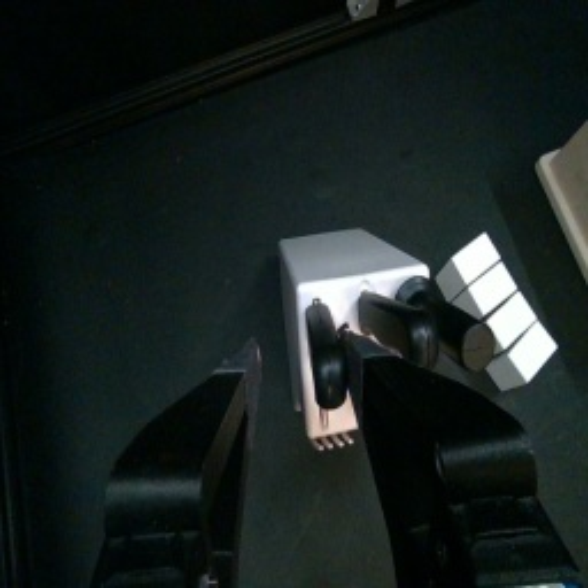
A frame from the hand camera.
> Depth difference? the surface at (364, 460) vs. the white knife block seen at (341, 295). (in mm)
around 113 millimeters
> Of the surface at (83, 439) and the surface at (341, 120), which sits deeper in the scene?
the surface at (341, 120)
> Guess how far the surface at (534, 276) is from the lens. (in mm)
around 336 millimeters
> How much greater is the camera distance to the surface at (134, 159) than to the surface at (88, 435)? (in mm)
around 65 millimeters
> Could you tell me how far apart the surface at (134, 159) and the white knife block seen at (341, 295) really are? (in mm)
around 291 millimeters
> Tell me the distance from the viewpoint to the surface at (157, 221). (in mm)
around 360 millimeters
